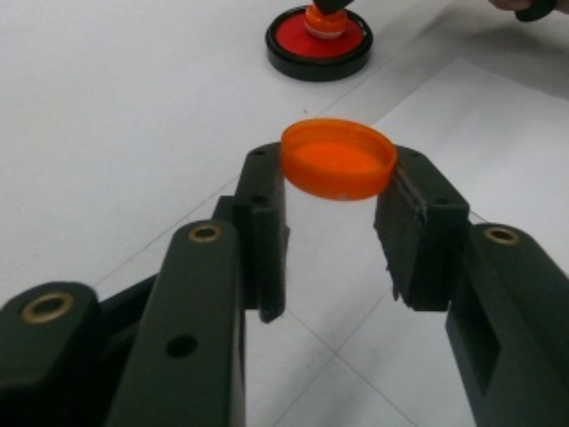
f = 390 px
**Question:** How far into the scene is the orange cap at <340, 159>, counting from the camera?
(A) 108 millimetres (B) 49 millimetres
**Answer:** (A) 108 millimetres

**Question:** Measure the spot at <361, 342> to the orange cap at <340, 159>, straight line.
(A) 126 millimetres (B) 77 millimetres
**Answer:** (B) 77 millimetres

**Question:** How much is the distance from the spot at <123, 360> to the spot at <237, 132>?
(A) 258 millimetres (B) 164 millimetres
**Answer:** (B) 164 millimetres

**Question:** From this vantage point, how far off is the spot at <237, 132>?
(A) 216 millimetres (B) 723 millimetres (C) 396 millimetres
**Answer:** (A) 216 millimetres

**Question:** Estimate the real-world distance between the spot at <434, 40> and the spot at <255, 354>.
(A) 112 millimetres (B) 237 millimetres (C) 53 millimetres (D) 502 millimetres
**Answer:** (B) 237 millimetres

